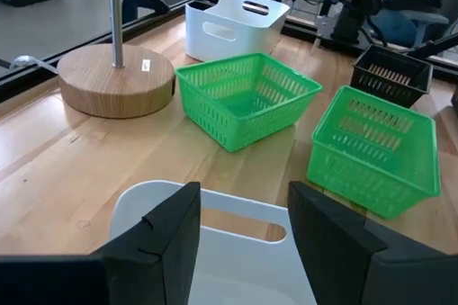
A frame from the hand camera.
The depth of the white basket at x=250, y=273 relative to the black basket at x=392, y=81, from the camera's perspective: closer.
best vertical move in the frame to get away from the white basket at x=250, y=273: up
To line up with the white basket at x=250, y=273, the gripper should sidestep right.
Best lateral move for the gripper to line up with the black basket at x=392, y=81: right.
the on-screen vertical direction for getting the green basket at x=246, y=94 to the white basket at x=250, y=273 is down
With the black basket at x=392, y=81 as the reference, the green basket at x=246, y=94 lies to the left in the picture.
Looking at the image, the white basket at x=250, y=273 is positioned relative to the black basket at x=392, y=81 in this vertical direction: down.
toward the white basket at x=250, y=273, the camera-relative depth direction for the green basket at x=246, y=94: closer
